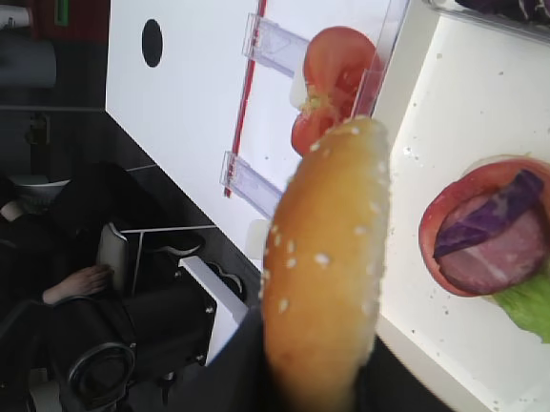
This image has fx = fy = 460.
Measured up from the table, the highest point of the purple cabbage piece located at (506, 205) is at 1.7 inches.
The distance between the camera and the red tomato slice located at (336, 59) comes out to 12.4 inches.
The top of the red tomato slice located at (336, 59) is 2.3 inches above the table.
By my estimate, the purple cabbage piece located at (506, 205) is 9.6 inches from the camera.
